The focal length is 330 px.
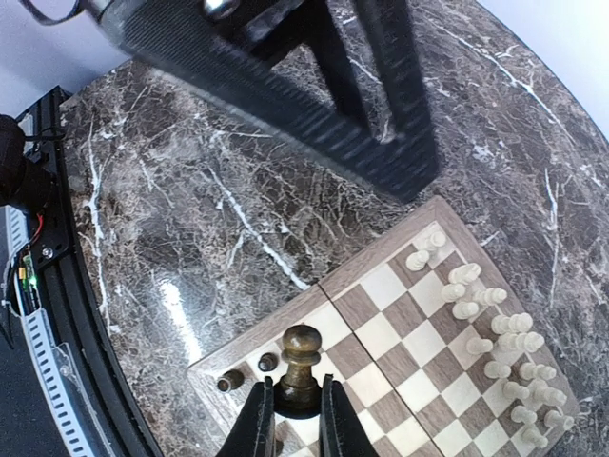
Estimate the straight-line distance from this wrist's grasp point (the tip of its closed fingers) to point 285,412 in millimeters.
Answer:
20

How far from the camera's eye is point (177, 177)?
13.46 inches

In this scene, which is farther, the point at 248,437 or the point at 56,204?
the point at 56,204

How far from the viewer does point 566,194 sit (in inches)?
12.00

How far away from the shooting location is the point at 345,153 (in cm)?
7.4

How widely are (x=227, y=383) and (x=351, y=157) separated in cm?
22.8

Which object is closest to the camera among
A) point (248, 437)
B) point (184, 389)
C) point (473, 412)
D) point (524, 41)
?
point (248, 437)

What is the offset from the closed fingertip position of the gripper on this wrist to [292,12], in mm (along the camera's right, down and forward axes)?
(-2, -135, 13)

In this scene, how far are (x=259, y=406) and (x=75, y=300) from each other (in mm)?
334

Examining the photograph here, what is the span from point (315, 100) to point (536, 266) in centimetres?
34.2

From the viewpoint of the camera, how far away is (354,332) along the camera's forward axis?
0.846 ft

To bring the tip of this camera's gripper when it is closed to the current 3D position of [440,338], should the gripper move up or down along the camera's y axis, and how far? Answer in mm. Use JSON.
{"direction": "down", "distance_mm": 42}

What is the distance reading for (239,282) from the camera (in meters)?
0.30

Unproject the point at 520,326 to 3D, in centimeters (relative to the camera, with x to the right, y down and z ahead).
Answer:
(17.6, 7.6, 20.6)

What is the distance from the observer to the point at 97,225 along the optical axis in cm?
33.2

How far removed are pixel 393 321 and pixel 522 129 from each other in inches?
11.80

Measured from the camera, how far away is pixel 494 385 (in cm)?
23.3

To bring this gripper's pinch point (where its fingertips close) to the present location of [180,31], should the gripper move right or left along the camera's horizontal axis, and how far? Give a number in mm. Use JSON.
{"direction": "left", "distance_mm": 23}

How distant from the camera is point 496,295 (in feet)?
0.73

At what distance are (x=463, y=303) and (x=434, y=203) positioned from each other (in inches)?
3.80

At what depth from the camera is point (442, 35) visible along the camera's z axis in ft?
1.27

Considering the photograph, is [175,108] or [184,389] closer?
[184,389]

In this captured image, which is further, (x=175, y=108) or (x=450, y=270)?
(x=175, y=108)

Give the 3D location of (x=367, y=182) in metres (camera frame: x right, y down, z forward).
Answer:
(0.017, -0.011, 0.077)

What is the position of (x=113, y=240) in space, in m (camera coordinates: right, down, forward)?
(-0.202, 0.012, 0.325)

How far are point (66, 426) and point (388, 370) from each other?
1.163ft

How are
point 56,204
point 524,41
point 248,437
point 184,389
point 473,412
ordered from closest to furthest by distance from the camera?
point 248,437 < point 473,412 < point 184,389 < point 56,204 < point 524,41
